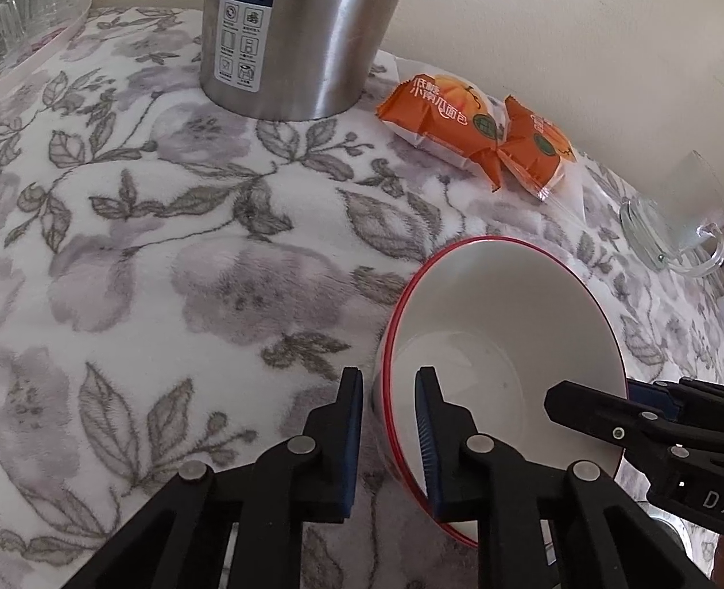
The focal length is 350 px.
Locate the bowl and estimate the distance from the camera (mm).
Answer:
[507,353], 166 mm

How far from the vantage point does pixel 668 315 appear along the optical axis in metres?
0.25

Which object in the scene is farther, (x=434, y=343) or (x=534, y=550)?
(x=434, y=343)

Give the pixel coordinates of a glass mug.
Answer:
(673, 226)

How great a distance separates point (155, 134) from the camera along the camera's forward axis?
0.17 meters

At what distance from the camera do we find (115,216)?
146mm

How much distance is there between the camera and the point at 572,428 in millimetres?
123

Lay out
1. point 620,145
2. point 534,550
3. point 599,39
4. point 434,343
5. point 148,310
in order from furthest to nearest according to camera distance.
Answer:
point 620,145 > point 599,39 > point 434,343 > point 148,310 > point 534,550

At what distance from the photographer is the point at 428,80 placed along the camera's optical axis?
0.20 m

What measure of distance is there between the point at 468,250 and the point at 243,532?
0.11 m

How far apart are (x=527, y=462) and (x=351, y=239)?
132 millimetres

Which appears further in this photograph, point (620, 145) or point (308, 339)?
point (620, 145)

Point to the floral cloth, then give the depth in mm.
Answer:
(157, 266), 143 mm

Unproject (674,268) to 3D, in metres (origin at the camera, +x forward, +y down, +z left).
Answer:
(0.295, -0.030, -0.369)

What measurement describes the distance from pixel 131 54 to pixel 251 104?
0.507 ft

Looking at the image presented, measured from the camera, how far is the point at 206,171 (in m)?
0.17

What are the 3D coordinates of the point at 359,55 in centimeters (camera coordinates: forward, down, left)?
(18.7, -15.1, 0.4)

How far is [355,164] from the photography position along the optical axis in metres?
0.20

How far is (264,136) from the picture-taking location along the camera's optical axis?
195 mm

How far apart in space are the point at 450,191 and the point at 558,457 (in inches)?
6.63
